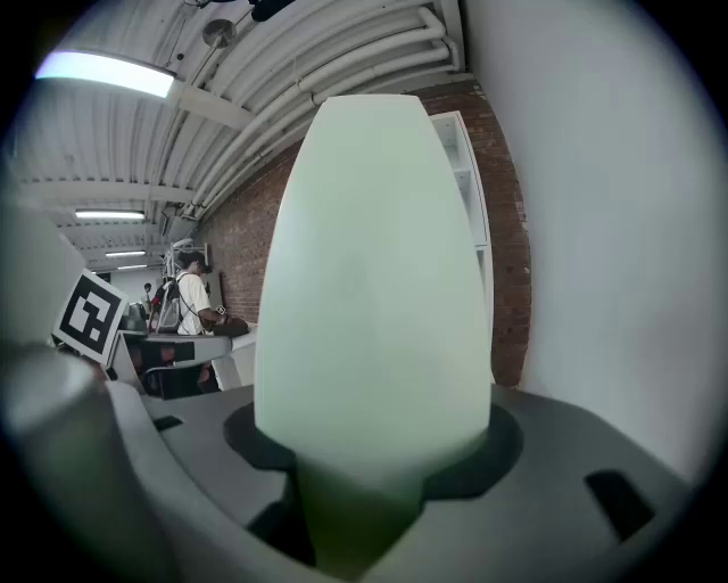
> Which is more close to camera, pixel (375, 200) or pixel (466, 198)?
Pixel (375, 200).
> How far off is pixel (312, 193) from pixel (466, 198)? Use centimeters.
94.3 centimetres.
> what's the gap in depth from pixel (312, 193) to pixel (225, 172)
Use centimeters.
139.0 centimetres.
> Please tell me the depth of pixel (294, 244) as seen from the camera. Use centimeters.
5.9 centimetres.
